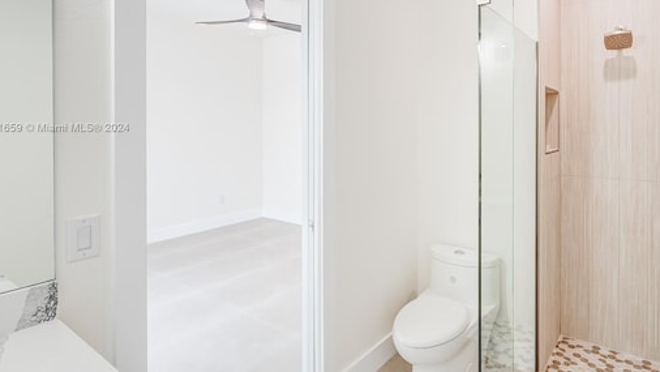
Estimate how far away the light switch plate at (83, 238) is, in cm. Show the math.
Edge pixels: (83, 216), (83, 260)
Actual size ≈ 11.7 cm
Size in pixels = 260 − 216 = 44 px
Focal length ≈ 390 px
Depth = focal length × actual size / size in pixels = 390 × 11.7 / 44 = 103.7 cm
